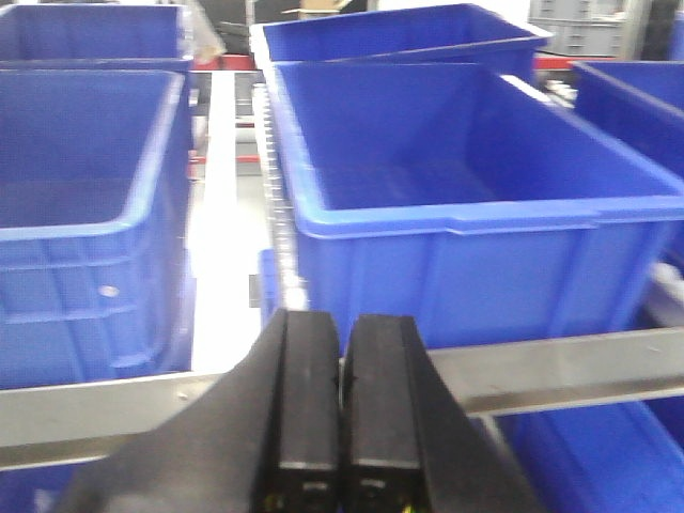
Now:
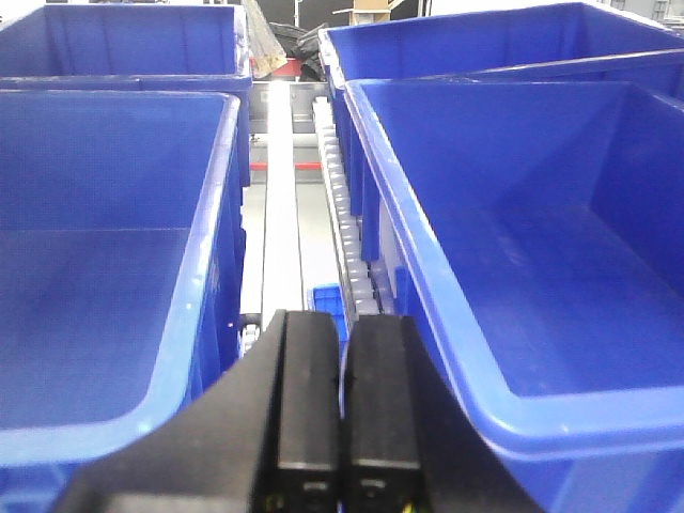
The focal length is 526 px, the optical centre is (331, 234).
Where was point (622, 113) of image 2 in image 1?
[476, 87]
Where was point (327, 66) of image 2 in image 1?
[252, 53]
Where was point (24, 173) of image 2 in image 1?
[11, 135]
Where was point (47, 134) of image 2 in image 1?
[31, 103]
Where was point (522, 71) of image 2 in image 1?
[402, 55]
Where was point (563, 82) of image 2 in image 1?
[432, 64]
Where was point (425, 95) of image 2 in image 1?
[329, 73]
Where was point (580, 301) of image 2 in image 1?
hidden
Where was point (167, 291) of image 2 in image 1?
hidden
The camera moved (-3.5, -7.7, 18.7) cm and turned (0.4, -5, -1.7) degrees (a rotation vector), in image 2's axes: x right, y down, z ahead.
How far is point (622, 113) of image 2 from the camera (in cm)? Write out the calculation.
Same point in image 1: (476, 87)
Lens distortion: small
Without the rotation = (476, 87) rotated by (-0.4, 5, 1.7) degrees = (531, 92)
Parallax in x = 531 - 622 = -91 px
Pixels from centre = 531 - 331 = 200 px
Depth = (focal length * move right - pixels from centre * move ahead) / parallax = (526 * (-3.5) - 200 * 18.7) / (-91) = (-1841 - 3740) / (-91) = -5581 / (-91) = 61.3 cm
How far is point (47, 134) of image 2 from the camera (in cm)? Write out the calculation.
Same point in image 1: (31, 103)
Lens distortion: small
Without the rotation = (31, 103) rotated by (-0.4, 5, 1.7) degrees = (93, 105)
Parallax in x = 93 - 47 = 46 px
Pixels from centre = 93 - 331 = -238 px
Depth = (focal length * move right - pixels from centre * move ahead) / parallax = (526 * (-3.5) - (-238) * 18.7) / 46 = (-1841 - (-4450.6)) / 46 = 2609.6 / 46 = 56.7 cm
